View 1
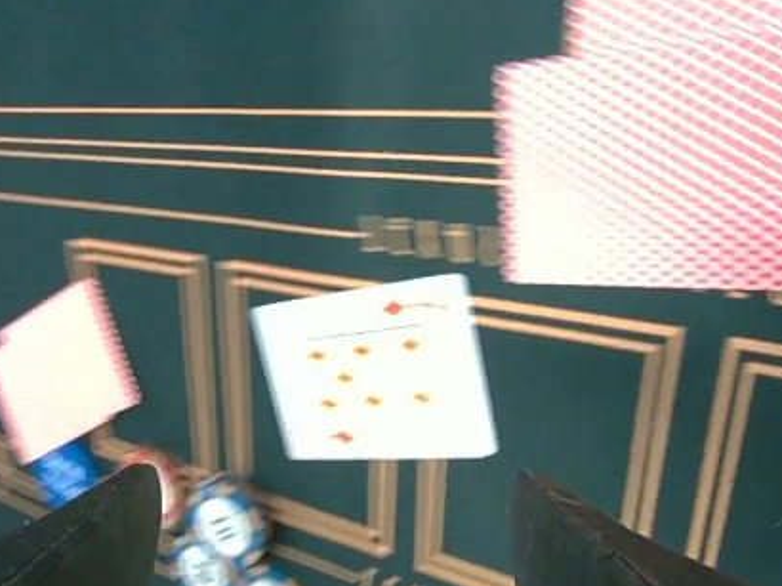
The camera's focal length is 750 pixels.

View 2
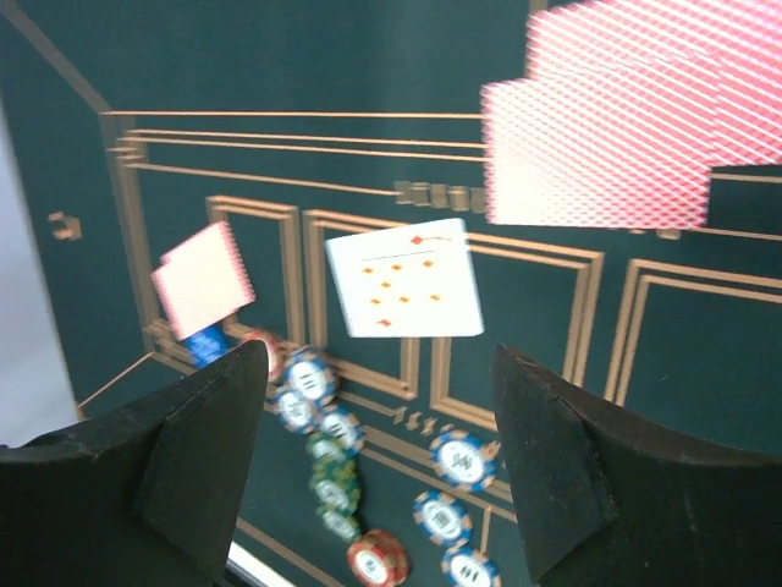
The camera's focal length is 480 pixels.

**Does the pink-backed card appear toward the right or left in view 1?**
left

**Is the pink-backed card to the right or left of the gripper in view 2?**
left

